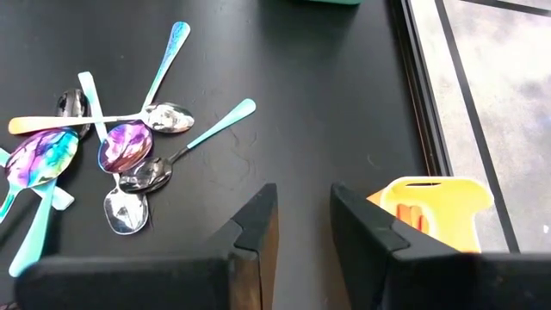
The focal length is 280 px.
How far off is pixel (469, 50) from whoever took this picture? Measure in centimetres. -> 178.7 cm
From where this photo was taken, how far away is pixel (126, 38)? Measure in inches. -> 12.8 in
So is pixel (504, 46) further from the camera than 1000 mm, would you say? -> yep
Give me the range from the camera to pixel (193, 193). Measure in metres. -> 0.293 m
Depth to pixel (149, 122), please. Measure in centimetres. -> 29.3 cm
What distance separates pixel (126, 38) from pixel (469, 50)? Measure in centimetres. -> 211.0 cm
